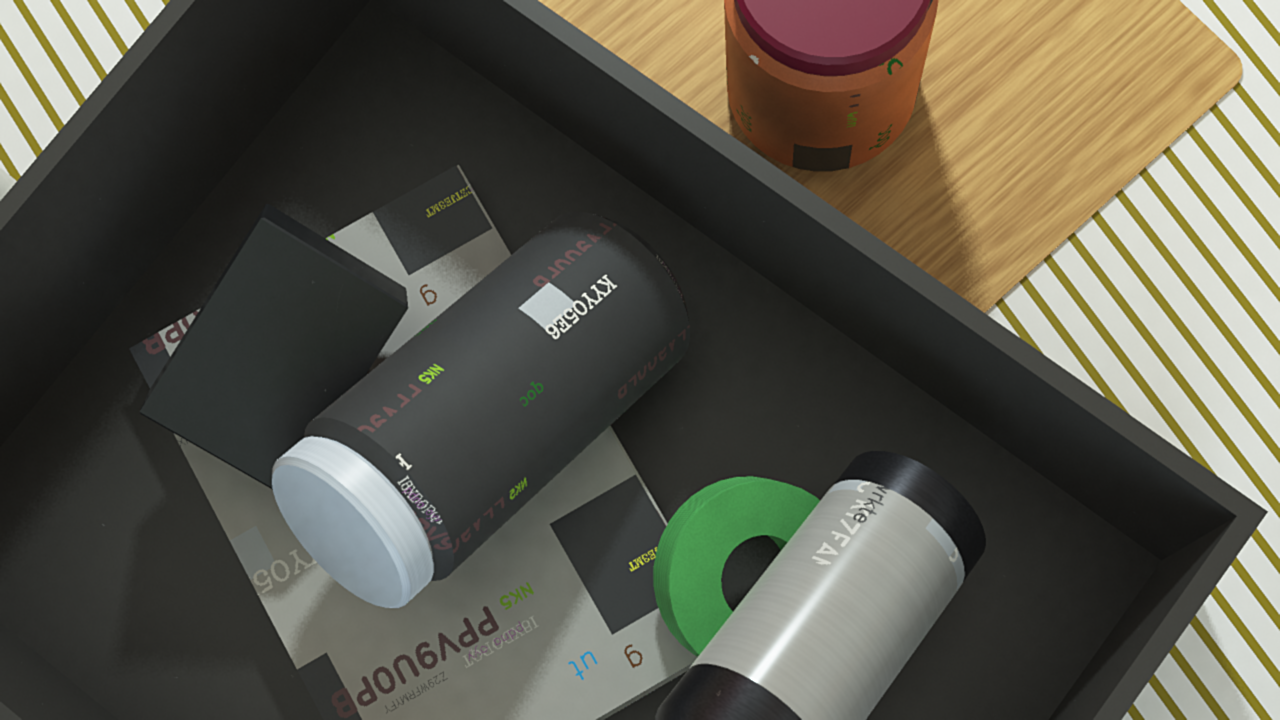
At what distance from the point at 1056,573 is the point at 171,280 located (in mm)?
365

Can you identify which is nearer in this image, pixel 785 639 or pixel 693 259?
pixel 785 639

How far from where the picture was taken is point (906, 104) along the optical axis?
74.1 centimetres

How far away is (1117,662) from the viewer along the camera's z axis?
0.649m

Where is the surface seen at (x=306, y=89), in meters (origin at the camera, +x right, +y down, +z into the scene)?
(-0.136, -0.110, 0.795)

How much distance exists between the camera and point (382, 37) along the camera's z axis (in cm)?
79.9

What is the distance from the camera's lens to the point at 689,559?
0.689 m

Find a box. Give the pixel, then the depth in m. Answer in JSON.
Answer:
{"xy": [274, 345], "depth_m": 0.693}

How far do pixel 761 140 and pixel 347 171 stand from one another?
167 millimetres

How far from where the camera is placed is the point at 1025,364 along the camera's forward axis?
2.084ft

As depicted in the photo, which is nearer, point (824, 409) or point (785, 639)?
point (785, 639)

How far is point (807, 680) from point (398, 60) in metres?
0.322

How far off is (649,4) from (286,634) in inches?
11.47

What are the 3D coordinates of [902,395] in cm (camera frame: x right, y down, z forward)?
(10.1, 1.4, 75.4)

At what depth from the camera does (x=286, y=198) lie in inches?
30.92

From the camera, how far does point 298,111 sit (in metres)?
0.793

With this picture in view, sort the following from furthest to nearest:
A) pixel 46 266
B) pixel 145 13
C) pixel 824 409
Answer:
pixel 145 13 > pixel 824 409 > pixel 46 266

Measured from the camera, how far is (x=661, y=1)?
799 millimetres
